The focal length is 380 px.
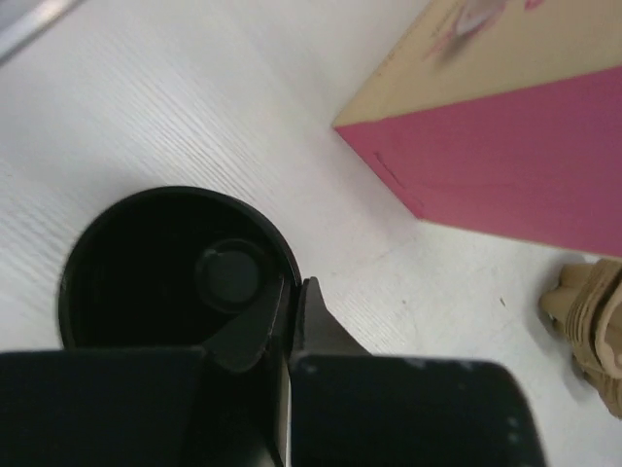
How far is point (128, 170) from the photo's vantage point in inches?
8.68

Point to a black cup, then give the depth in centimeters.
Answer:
(166,271), 19.2 centimeters

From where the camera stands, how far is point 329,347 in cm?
7.8

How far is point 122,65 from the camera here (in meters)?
0.211

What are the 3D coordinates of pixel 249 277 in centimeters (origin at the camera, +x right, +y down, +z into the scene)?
(-3.3, 2.2, 21.3)

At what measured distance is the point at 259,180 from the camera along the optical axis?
254mm

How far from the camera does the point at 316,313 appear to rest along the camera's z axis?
0.101 metres

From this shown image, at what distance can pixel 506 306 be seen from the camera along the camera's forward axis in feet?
1.251

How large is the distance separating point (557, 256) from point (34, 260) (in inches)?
18.08

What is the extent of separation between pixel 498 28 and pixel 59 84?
0.725ft

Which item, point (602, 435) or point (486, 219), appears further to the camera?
point (602, 435)

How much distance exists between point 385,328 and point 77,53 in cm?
28.2

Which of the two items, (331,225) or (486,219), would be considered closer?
(486,219)

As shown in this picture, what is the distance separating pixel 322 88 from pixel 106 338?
0.201m

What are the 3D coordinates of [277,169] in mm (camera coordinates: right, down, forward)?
(-21, -46, 258)

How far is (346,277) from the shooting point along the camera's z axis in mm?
295

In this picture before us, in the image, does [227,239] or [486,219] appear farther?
[486,219]

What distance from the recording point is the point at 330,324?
93mm
